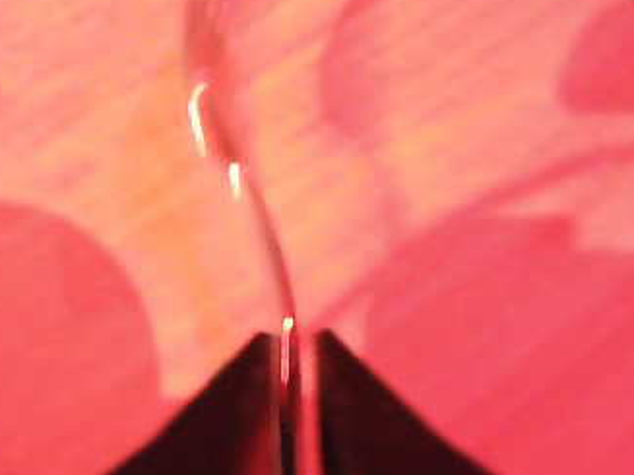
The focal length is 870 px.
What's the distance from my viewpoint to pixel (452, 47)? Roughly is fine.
About 20 cm
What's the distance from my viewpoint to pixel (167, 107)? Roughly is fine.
About 19 cm
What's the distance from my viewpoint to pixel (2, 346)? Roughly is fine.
About 17 cm
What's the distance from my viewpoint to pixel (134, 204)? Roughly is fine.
About 18 cm
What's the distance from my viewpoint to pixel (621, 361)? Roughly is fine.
About 17 cm
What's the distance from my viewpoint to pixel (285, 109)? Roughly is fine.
About 19 cm
